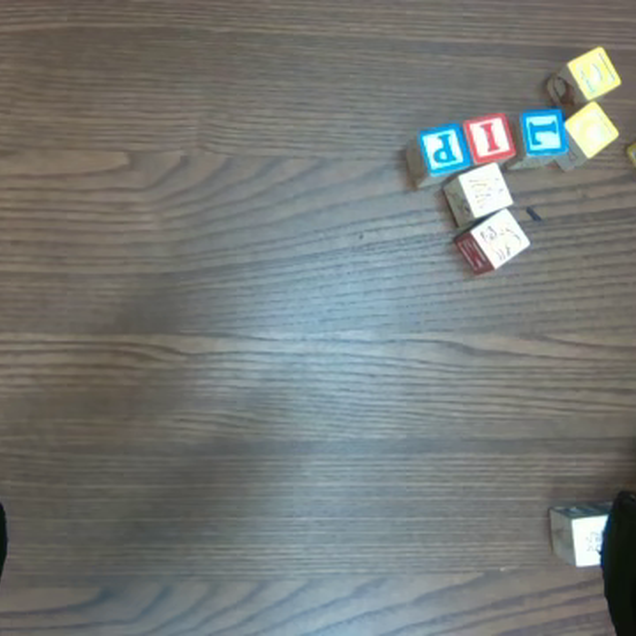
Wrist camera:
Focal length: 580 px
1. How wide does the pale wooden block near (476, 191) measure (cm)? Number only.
3.7
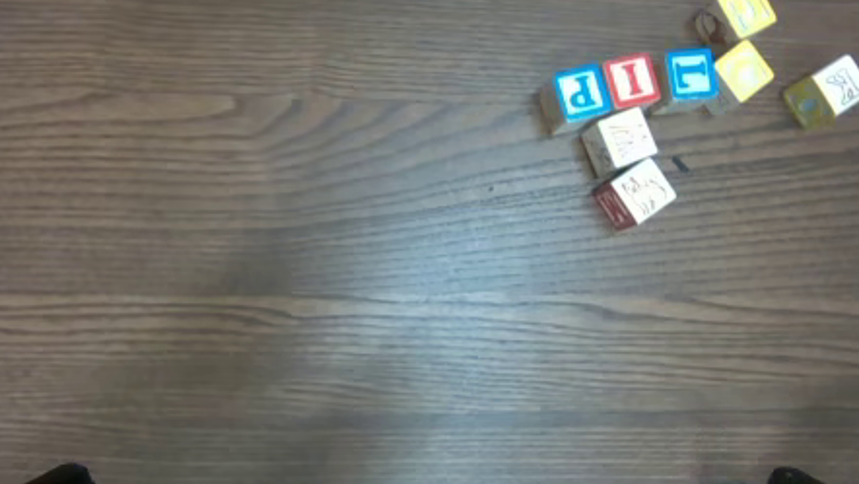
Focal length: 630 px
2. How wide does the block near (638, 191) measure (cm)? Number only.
3.9
